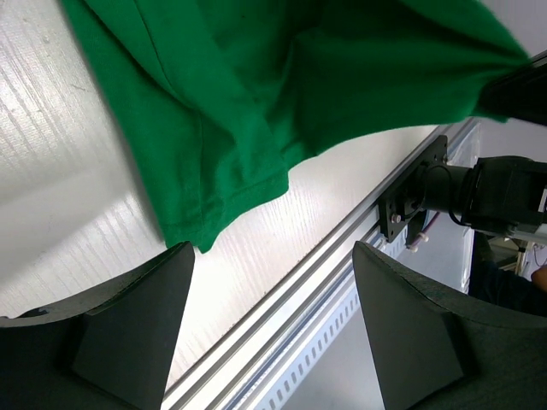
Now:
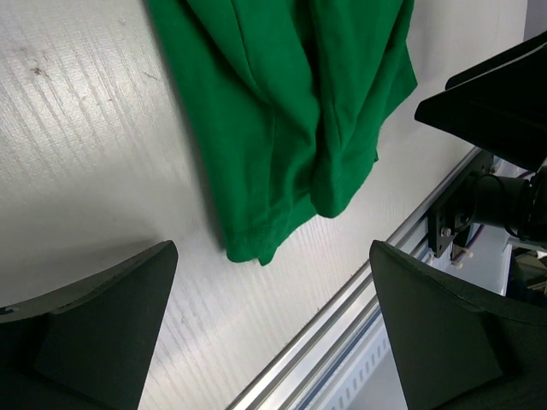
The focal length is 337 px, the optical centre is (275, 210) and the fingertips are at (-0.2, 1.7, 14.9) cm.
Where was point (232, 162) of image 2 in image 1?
[161, 162]
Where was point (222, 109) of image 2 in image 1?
[148, 115]
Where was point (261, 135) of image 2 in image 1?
[189, 136]
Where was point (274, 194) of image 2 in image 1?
[206, 190]
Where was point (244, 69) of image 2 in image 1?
[162, 80]
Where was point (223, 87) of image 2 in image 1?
[148, 95]
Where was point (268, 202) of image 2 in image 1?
[201, 197]
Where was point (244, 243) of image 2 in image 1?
[178, 234]
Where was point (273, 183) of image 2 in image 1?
[204, 180]
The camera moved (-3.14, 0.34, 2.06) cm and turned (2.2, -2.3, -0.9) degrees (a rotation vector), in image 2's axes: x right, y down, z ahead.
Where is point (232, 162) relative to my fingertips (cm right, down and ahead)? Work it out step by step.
Match in image 1: (161, 162)
Lens distortion: small
Without the rotation = (161, 162) rotated by (-2.2, 2.3, 0.9) degrees = (177, 174)
Shift in x = 177 − 232 = -55 px
Pixels from centre = 177 − 275 = -98 px
Depth = (focal length × move right − pixels from centre × move ahead) ÷ shift = (337 × (-3.14) − (-98) × 2.06) ÷ (-55) = (-1058.18 − (-201.88)) ÷ (-55) = -856.3 ÷ (-55) = 15.6 cm
Right of the camera = (x − centre x) × depth ÷ focal length = (232 − 275) × 15.6 ÷ 337 = -2.0 cm
Down from the camera = (y − centre y) × depth ÷ focal length = (162 − 210) × 15.6 ÷ 337 = -2.2 cm
Offset = (right, down, depth) − fingertips = (-2.0, -2.2, 15.6) − (-0.2, 1.7, 14.9) = (-1.8, -3.9, 0.7) cm
Between the fingers? no
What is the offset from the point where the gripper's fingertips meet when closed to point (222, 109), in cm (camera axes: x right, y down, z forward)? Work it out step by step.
Match in image 1: (148, 115)
Lens distortion: small
Without the rotation = (148, 115) rotated by (-2.2, 2.3, 0.9) degrees = (166, 128)
Shift in x = 166 − 222 = -56 px
Pixels from centre = 166 − 275 = -109 px
Depth = (focal length × move right − pixels from centre × move ahead) ÷ shift = (337 × (-3.14) − (-109) × 2.06) ÷ (-56) = (-1058.18 − (-224.54)) ÷ (-56) = -833.64 ÷ (-56) = 14.9 cm
Right of the camera = (x − centre x) × depth ÷ focal length = (222 − 275) × 14.9 ÷ 337 = -2.3 cm
Down from the camera = (y − centre y) × depth ÷ focal length = (109 − 210) × 14.9 ÷ 337 = -4.5 cm
Offset = (right, down, depth) − fingertips = (-2.3, -4.5, 14.9) − (-0.2, 1.7, 14.9) = (-2.1, -6.2, 0.0) cm
Between the fingers? no
